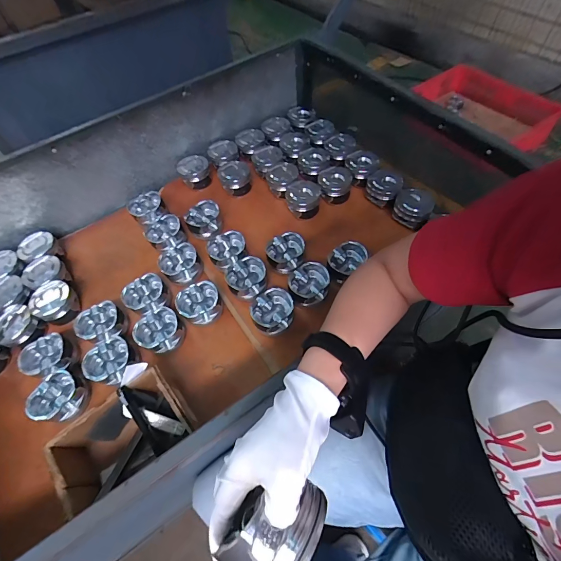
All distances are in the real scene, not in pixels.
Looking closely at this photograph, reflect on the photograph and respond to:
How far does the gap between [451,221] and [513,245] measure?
0.086 meters

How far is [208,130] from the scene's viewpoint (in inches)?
34.69

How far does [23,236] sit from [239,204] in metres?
0.536

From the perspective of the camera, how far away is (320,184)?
31.21 inches

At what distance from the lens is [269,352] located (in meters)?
0.629

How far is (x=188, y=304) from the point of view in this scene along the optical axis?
66.6 centimetres

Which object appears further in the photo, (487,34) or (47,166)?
(487,34)

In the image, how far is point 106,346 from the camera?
2.032 ft

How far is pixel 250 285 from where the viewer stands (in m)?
0.654

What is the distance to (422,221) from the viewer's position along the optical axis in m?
0.734

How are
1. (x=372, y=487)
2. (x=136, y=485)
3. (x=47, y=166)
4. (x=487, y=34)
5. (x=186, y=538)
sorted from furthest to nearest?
(x=487, y=34), (x=186, y=538), (x=47, y=166), (x=372, y=487), (x=136, y=485)

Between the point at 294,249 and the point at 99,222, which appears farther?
the point at 99,222

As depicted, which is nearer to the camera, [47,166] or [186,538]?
[47,166]

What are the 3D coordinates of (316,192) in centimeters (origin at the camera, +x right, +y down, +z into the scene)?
(8.7, -21.3, 78.3)

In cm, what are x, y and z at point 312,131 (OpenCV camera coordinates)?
(8.8, -41.5, 89.2)

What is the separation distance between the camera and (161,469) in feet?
1.166

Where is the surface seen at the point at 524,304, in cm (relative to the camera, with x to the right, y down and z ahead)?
(17.0, 1.7, 22.4)

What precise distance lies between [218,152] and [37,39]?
0.847 m

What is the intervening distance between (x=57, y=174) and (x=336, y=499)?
2.812 ft

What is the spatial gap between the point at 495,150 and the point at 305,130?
47.7cm

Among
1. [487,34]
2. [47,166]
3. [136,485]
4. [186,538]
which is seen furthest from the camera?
[487,34]

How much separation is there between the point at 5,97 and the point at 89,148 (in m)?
0.774

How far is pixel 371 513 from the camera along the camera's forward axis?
435 mm
